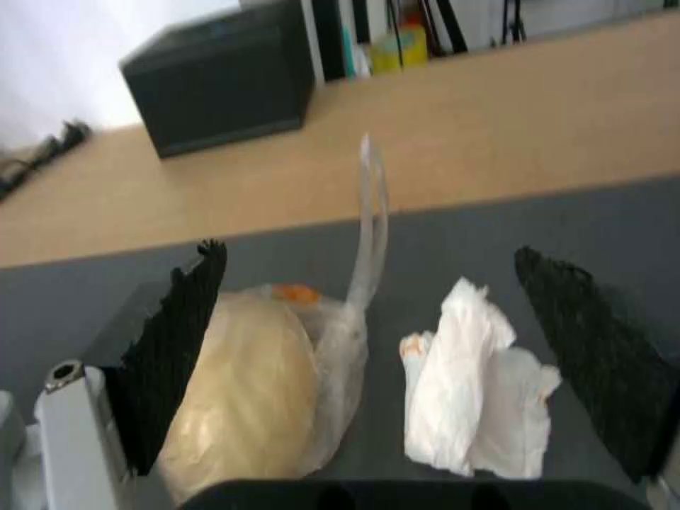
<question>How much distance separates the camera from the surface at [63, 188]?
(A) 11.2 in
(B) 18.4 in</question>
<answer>B</answer>
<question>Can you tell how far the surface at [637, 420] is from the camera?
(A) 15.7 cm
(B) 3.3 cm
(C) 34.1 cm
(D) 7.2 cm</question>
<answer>D</answer>
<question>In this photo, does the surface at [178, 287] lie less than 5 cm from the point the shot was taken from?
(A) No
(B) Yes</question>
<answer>A</answer>
